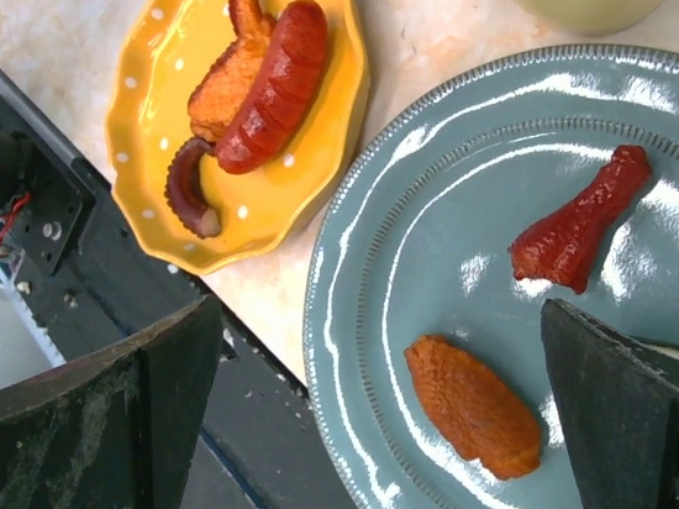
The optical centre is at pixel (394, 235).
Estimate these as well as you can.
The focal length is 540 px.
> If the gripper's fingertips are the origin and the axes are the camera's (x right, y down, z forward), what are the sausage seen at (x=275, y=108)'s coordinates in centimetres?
(-5.4, -8.3, 11.3)
